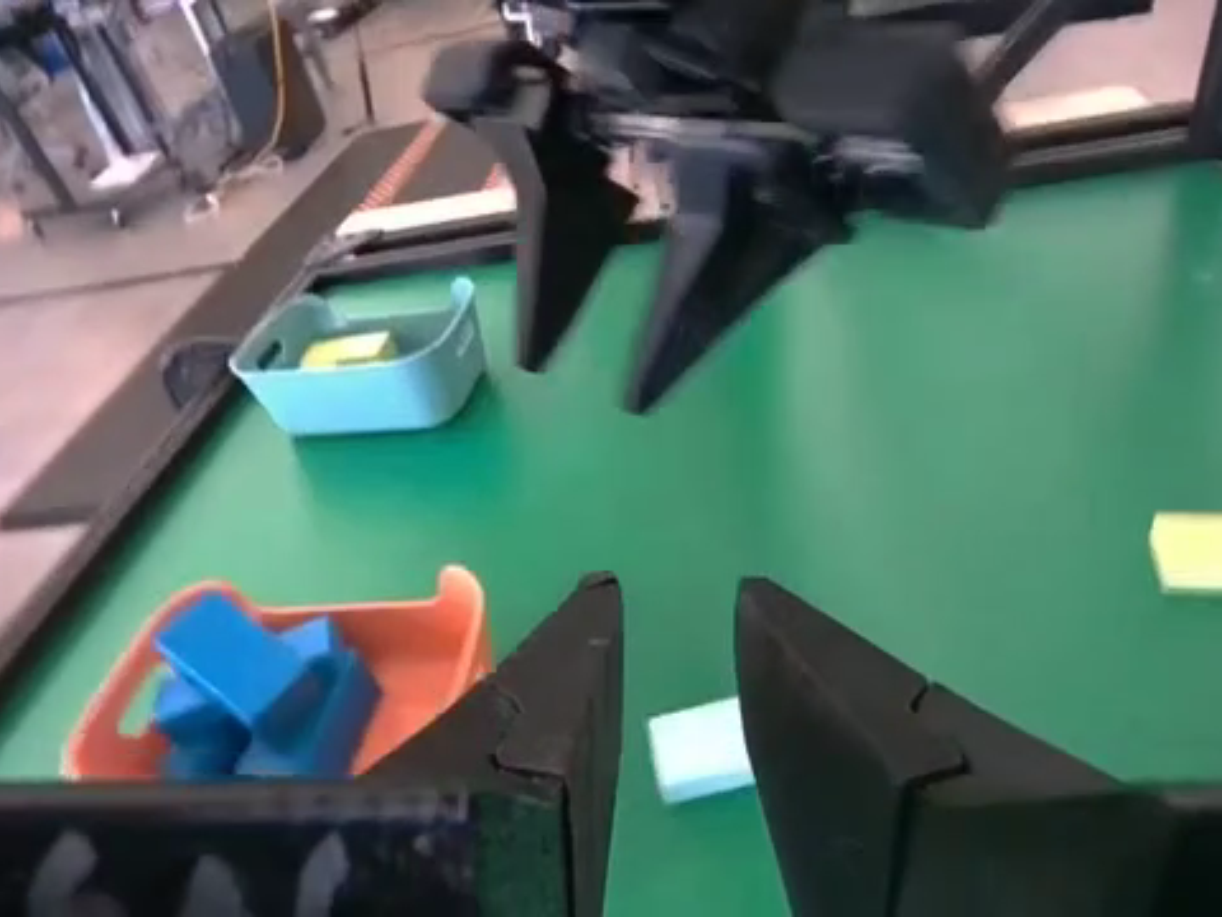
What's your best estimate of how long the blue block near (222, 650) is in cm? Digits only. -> 6.6
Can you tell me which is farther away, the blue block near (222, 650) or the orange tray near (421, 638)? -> orange tray
